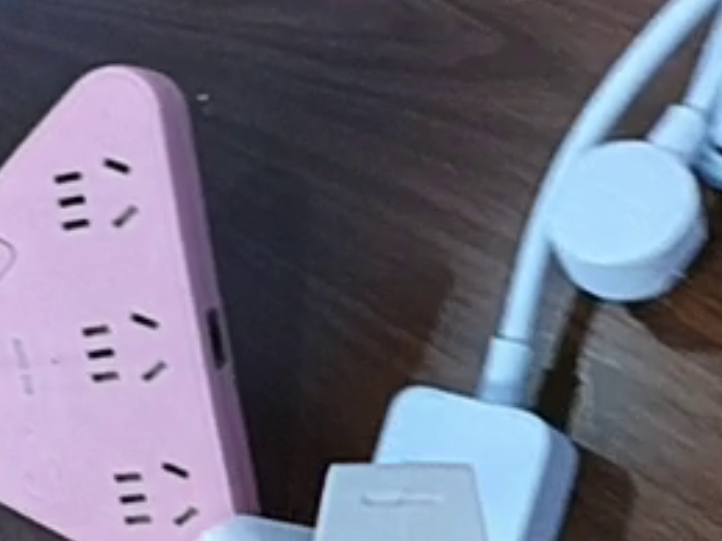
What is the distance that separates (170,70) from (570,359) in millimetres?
236

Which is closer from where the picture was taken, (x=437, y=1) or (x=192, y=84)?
(x=437, y=1)

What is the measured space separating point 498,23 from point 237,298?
12.8cm

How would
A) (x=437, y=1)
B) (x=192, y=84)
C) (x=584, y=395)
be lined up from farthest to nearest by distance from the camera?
1. (x=192, y=84)
2. (x=437, y=1)
3. (x=584, y=395)

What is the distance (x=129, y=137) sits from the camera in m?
0.24

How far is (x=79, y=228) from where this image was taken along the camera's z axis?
0.25 metres

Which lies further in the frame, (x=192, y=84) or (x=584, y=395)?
(x=192, y=84)

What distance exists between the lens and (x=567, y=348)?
0.801 ft

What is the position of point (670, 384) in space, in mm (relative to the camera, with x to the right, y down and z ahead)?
(77, 28, 224)

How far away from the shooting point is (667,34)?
22.2 centimetres

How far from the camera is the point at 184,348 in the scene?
248 millimetres

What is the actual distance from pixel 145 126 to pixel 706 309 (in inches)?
5.97

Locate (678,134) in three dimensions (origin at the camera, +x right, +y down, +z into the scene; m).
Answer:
(0.076, -0.033, 0.215)

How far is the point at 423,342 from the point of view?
0.27 metres

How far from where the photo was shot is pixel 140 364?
249 millimetres

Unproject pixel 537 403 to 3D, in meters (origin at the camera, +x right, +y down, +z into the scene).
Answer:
(0.046, 0.035, 0.244)

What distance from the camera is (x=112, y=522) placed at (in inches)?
10.13

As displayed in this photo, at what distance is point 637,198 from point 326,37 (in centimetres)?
17.1

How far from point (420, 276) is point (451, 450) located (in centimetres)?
7.2

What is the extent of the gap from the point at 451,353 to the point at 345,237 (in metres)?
0.06

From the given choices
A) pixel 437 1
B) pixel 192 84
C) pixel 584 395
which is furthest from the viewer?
pixel 192 84

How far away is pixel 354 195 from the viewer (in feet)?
1.01

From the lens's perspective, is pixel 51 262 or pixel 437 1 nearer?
pixel 51 262
